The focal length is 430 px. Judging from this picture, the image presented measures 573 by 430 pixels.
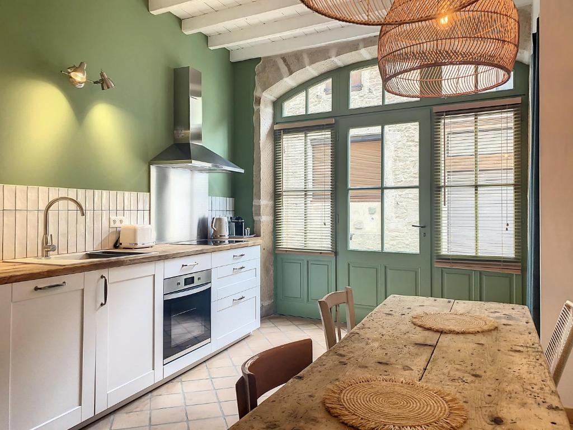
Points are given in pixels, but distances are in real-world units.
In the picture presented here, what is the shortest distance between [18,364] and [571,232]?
300 centimetres

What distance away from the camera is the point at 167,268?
9.69 ft

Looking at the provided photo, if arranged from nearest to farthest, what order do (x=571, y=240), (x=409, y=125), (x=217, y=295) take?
(x=571, y=240) < (x=217, y=295) < (x=409, y=125)

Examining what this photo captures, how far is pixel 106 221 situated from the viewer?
321 centimetres

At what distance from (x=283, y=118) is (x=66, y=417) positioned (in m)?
3.62

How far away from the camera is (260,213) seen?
4.74 meters

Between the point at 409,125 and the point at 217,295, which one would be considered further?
the point at 409,125

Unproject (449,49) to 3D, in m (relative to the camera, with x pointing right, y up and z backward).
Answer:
(0.68, 0.69, -1.79)

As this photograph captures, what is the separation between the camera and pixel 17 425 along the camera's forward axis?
2010 millimetres

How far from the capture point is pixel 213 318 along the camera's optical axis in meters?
3.48

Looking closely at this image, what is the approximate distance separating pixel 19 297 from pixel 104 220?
1245 millimetres

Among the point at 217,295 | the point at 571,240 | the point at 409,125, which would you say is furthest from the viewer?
the point at 409,125

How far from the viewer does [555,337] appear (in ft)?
5.97

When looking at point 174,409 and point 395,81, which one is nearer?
point 395,81

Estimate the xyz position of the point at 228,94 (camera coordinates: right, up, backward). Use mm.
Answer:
(-655, 1350, -4789)

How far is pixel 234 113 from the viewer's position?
16.1 feet

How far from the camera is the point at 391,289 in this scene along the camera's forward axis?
4301 millimetres

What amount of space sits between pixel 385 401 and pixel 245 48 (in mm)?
4359

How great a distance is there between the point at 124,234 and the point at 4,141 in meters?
1.02

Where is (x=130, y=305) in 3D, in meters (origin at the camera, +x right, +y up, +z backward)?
(-0.97, -0.57, -2.66)

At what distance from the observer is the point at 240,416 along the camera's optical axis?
3.78 feet

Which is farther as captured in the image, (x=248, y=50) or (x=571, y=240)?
(x=248, y=50)

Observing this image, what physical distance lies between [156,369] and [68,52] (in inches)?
88.0
